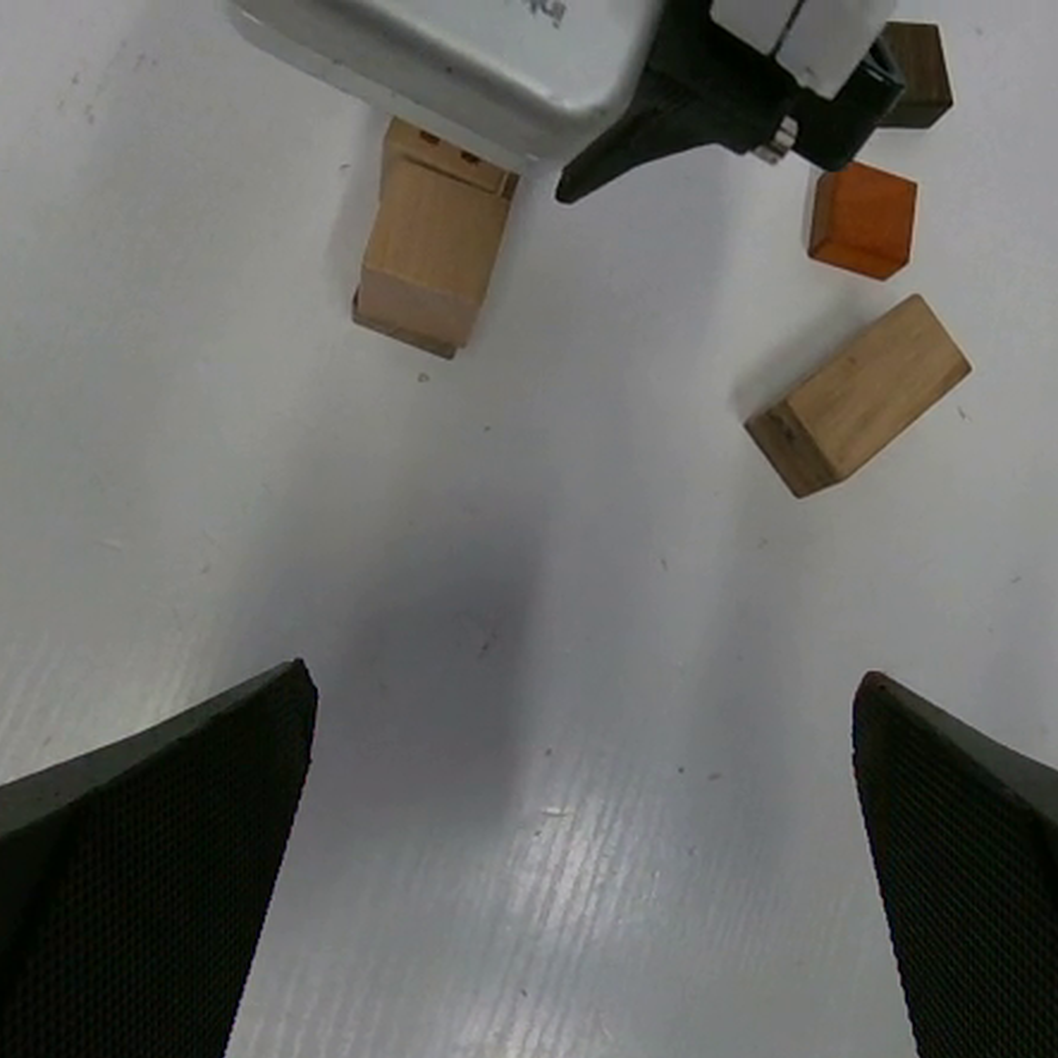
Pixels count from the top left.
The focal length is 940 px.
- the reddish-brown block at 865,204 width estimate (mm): 33
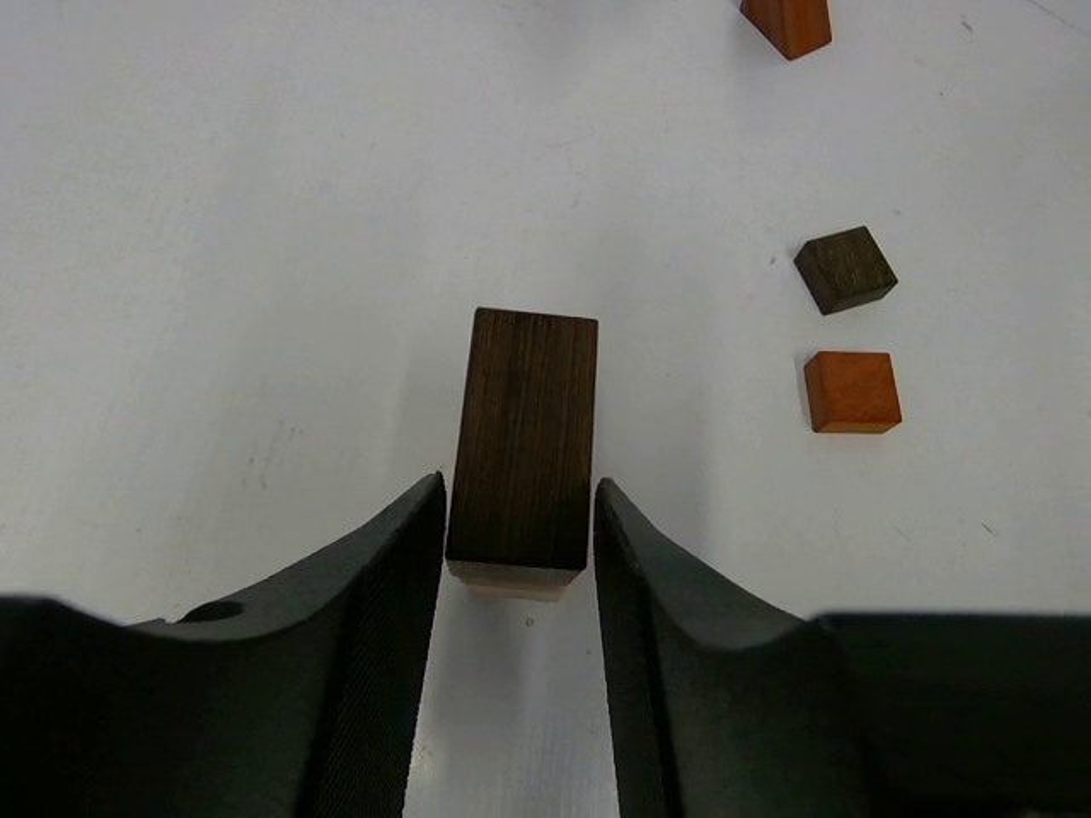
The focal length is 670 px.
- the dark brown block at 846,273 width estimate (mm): 33
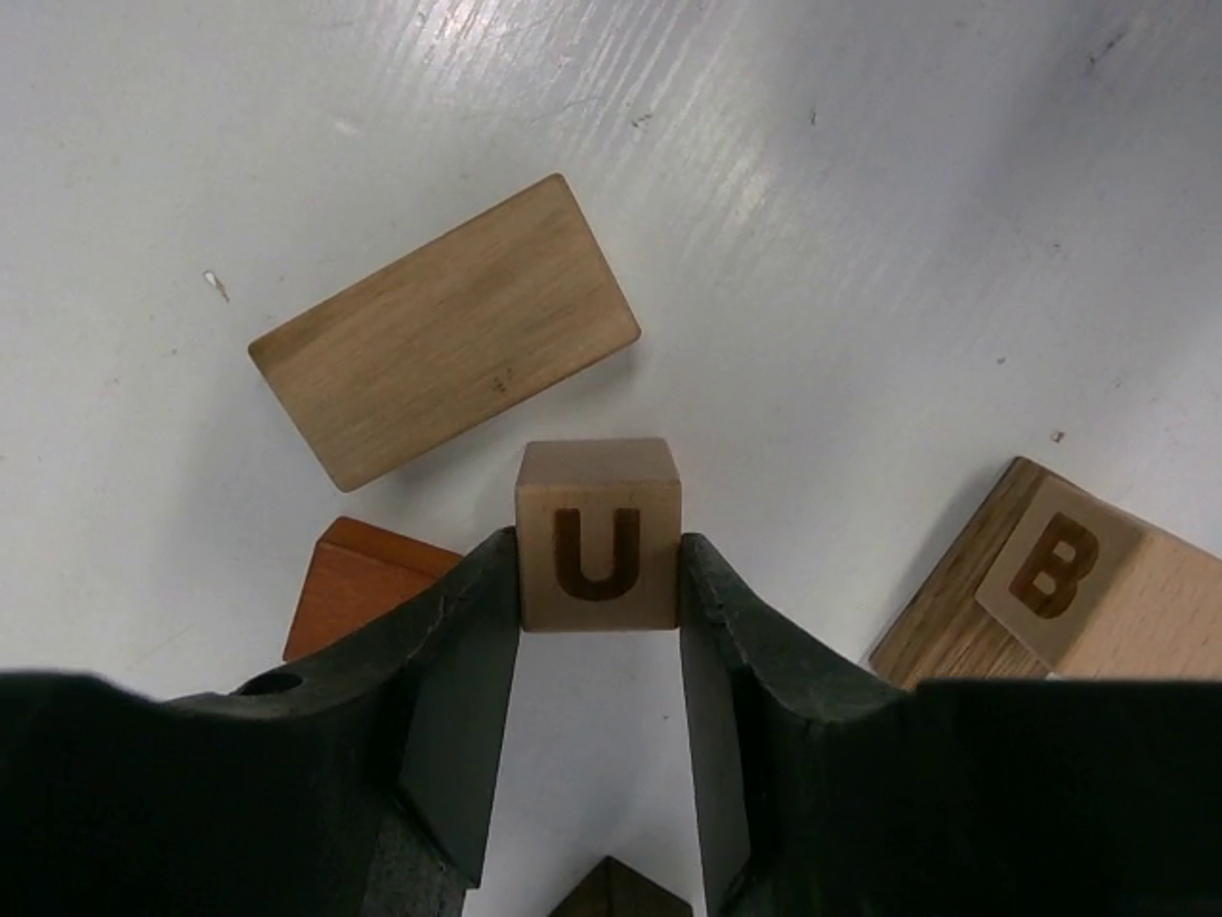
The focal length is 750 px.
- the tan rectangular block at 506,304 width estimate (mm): 29
